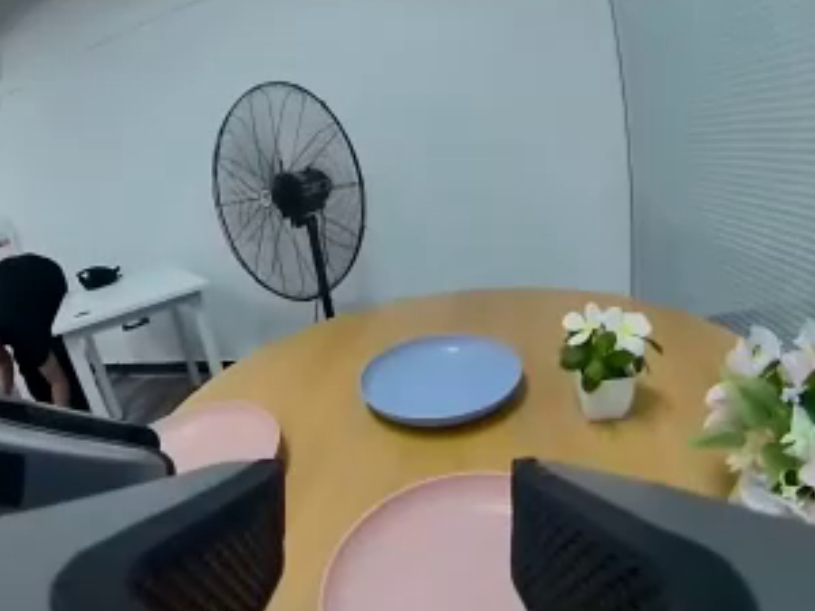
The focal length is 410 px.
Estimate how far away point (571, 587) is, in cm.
6.5
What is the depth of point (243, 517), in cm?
7.5
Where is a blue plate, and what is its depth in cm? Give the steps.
Position in the image: (427, 381)
Endpoints: (362, 380), (520, 380)
Apparent size = 520 - 362 = 158 px
Real size ≈ 24.4 cm
Depth = focal length · real size / apparent size = 410 · 24.4 / 158 = 63.3 cm
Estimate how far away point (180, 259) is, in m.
2.27
